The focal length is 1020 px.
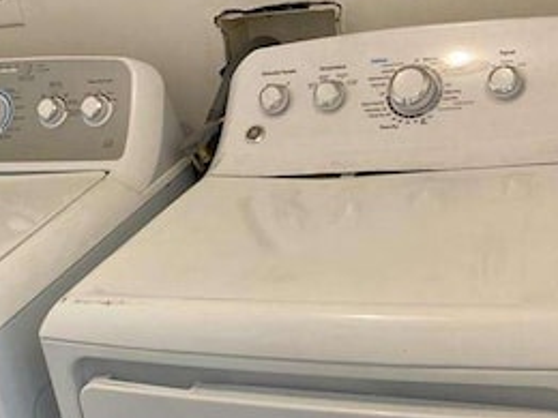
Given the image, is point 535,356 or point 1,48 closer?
point 535,356

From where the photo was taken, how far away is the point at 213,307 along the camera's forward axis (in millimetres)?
986

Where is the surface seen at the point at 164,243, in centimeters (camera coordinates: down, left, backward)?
(4, 13, -117)

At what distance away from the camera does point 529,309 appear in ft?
2.90

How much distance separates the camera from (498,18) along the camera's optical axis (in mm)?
1458

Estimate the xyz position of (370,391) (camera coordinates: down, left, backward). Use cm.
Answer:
(17, -8, -96)

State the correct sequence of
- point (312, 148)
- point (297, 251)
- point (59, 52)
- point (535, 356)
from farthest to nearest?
point (59, 52)
point (312, 148)
point (297, 251)
point (535, 356)

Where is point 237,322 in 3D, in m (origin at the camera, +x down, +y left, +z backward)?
(0.11, 0.04, -0.97)

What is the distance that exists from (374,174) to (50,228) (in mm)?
412

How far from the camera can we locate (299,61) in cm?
140

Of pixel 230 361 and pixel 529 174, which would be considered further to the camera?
pixel 529 174

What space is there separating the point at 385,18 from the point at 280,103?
0.24 meters

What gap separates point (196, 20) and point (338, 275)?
737 mm

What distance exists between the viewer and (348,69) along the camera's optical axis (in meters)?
1.37

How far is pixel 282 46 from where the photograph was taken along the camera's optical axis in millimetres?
1438

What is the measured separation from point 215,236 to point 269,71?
339 millimetres

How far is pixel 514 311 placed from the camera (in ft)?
2.91

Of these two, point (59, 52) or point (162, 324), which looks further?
point (59, 52)

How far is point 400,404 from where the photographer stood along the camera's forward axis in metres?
0.93

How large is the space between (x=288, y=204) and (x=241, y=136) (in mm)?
195

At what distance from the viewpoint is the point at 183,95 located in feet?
5.55

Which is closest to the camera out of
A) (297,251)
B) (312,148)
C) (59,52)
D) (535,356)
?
(535,356)

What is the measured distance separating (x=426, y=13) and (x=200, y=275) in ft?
2.05
